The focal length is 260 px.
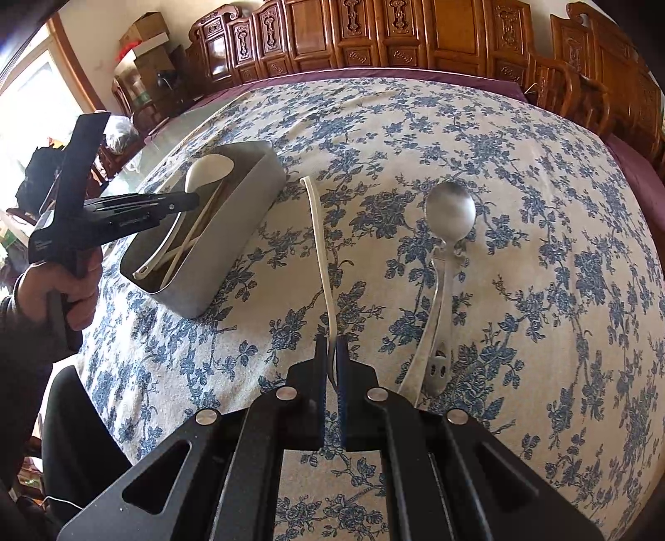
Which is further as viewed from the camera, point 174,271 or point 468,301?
point 174,271

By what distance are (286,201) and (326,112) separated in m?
0.234

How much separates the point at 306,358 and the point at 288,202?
172 mm

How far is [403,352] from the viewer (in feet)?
0.554

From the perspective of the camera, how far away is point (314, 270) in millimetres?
218

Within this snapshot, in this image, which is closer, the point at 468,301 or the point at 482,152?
the point at 468,301

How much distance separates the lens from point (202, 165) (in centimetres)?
22.9

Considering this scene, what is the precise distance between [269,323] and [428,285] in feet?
0.428

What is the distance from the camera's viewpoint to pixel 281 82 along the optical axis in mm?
957

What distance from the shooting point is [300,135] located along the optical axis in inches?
13.90

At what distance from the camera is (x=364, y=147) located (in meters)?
0.298

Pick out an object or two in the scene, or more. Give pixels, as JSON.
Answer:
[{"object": "white utensil", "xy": [318, 233]}]

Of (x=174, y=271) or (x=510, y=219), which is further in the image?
(x=174, y=271)

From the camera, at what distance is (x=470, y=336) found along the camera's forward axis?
6.40 inches

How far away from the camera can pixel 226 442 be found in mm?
66

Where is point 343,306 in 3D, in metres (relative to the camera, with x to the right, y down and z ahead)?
(0.010, 0.020, 0.196)

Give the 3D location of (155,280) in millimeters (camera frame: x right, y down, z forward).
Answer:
(-205, -1, 248)

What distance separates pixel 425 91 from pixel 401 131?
19.7 centimetres
